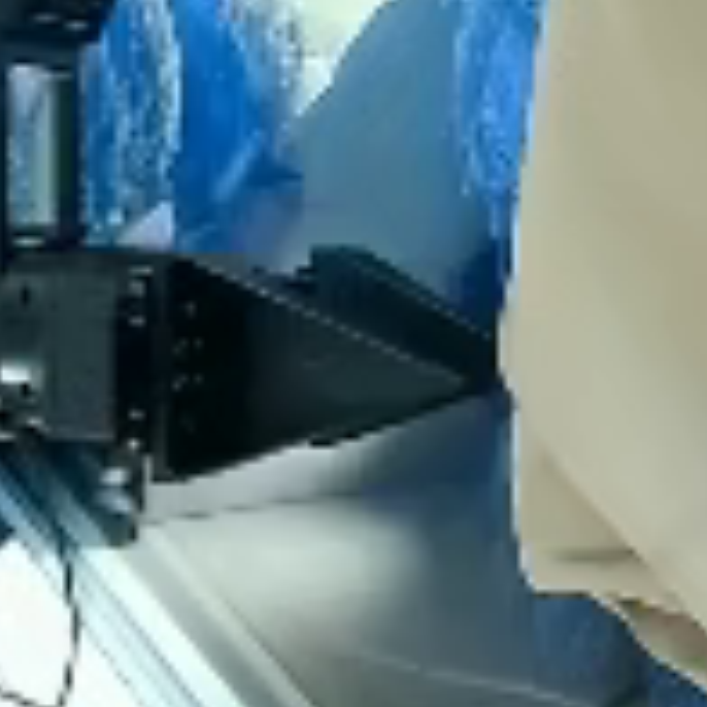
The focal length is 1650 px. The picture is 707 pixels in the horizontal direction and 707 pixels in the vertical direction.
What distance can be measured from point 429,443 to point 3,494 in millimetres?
427

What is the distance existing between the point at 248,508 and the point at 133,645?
168 mm

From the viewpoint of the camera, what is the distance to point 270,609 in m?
0.653

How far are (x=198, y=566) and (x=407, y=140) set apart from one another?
26.0 cm

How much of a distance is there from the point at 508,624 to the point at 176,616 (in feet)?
0.872

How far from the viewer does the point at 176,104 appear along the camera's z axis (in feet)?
2.085

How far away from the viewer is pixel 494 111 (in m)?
0.479

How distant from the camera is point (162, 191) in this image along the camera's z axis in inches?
25.65

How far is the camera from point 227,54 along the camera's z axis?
0.600 m

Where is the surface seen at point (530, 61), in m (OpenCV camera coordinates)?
(0.048, -0.078, 0.461)

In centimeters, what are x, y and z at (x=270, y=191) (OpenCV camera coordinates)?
(-2.9, -5.6, 58.6)

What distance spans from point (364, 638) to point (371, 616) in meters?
0.013

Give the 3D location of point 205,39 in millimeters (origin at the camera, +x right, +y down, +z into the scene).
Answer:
(-53, -111, 613)

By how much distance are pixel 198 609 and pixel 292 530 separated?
0.113 m

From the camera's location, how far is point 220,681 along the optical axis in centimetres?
70.9

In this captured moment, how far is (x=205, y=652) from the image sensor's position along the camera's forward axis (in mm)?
719

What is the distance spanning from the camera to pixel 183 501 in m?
0.709

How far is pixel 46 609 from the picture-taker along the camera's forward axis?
88.7 centimetres
